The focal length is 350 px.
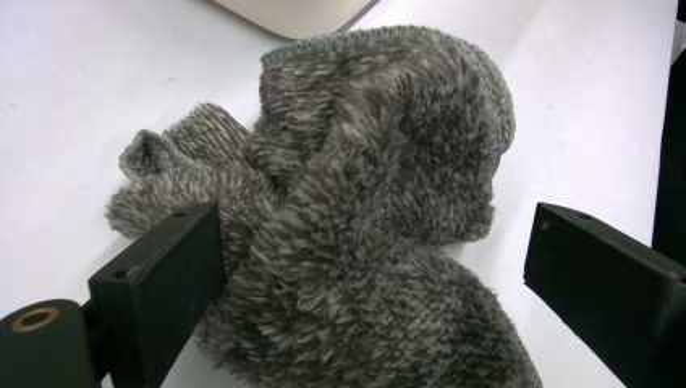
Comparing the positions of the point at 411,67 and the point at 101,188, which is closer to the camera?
the point at 411,67

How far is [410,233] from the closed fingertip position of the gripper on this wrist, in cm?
1.6

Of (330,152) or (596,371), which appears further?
(596,371)

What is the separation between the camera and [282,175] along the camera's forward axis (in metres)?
0.118

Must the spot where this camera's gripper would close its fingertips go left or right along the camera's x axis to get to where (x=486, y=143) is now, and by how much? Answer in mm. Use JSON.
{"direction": "right", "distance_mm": 36}

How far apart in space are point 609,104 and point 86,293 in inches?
11.49

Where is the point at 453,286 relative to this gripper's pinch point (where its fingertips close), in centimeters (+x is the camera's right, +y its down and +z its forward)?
(2.0, 1.7, -2.0)

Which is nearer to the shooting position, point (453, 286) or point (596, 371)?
point (453, 286)

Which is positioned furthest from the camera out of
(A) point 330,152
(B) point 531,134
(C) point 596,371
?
(B) point 531,134

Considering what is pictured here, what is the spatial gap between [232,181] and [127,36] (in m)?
0.150

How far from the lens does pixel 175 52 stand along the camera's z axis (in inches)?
7.72

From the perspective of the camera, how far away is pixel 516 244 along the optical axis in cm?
16.4

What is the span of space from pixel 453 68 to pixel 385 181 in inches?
1.37

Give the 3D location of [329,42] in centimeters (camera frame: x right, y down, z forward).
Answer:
(-0.5, -5.0, 11.5)

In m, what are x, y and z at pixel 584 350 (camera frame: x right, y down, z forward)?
(0.101, 0.065, 0.146)

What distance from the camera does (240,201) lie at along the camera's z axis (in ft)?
0.349

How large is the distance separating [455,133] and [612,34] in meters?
0.234

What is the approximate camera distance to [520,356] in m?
0.098

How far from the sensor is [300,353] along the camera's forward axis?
0.074 metres

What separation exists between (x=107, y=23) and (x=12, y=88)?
0.198 feet

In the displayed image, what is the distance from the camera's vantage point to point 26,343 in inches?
2.00

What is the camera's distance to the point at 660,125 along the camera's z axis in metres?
0.212

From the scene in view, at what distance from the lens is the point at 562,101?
0.212 meters

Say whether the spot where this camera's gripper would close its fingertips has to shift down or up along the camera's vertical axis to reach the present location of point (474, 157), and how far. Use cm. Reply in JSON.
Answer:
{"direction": "up", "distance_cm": 1.9}

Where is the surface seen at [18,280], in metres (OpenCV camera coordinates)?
(-0.127, 0.034, 0.136)

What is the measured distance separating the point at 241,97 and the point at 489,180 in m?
0.131

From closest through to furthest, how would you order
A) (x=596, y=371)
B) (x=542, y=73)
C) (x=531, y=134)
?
1. (x=596, y=371)
2. (x=531, y=134)
3. (x=542, y=73)
